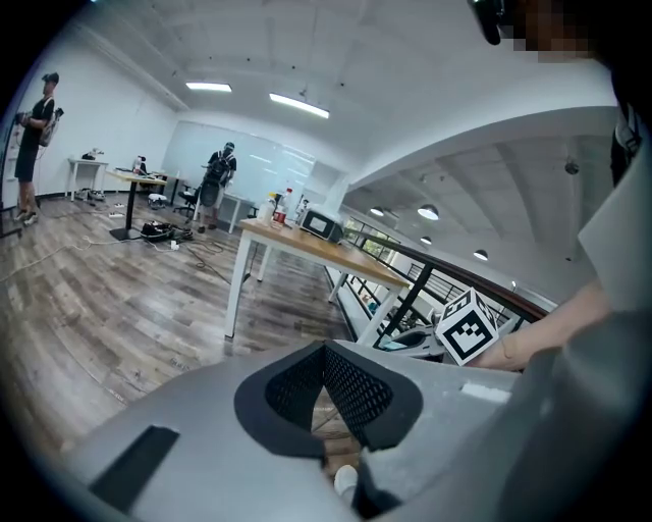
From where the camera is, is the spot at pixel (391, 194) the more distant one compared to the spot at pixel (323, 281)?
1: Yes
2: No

1: Yes

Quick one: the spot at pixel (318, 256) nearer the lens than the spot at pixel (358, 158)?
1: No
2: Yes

2: Yes

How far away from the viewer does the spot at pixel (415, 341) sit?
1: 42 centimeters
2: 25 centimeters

2: 25 centimeters

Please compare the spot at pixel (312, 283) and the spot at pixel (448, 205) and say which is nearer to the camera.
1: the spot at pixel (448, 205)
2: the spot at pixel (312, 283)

2: the spot at pixel (312, 283)

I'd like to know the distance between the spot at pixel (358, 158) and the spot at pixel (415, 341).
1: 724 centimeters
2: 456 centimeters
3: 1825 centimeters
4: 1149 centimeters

2: 456 centimeters

